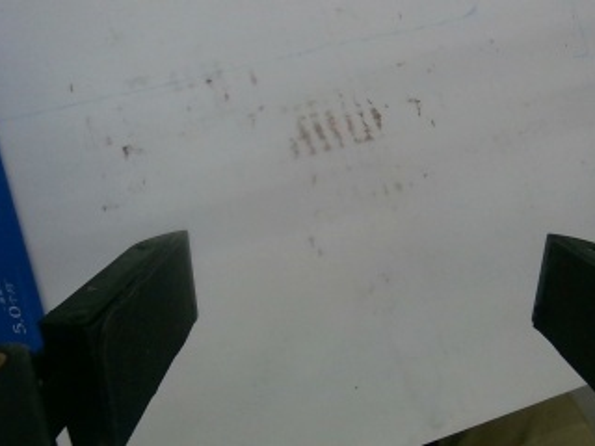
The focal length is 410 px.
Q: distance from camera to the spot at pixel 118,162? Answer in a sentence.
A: The spot at pixel 118,162 is at a depth of 11.3 in.
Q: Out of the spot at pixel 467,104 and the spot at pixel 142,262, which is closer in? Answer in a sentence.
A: Of the spot at pixel 467,104 and the spot at pixel 142,262, the camera is closer to the spot at pixel 142,262.
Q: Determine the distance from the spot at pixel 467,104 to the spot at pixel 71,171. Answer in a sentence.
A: The distance of the spot at pixel 467,104 from the spot at pixel 71,171 is about 11.5 in.
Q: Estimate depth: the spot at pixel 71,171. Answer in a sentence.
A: The camera sees the spot at pixel 71,171 at a depth of 11.3 in.
